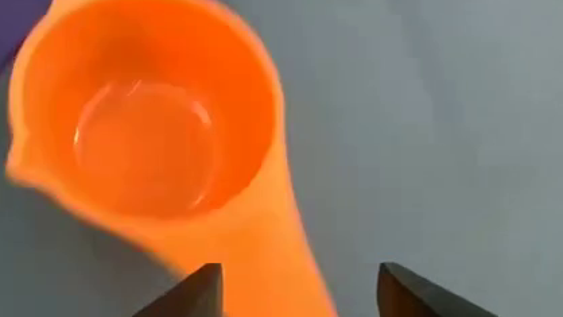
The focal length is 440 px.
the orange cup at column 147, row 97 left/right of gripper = Left.
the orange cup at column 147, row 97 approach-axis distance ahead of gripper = 4in.
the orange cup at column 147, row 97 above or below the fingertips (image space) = Above.
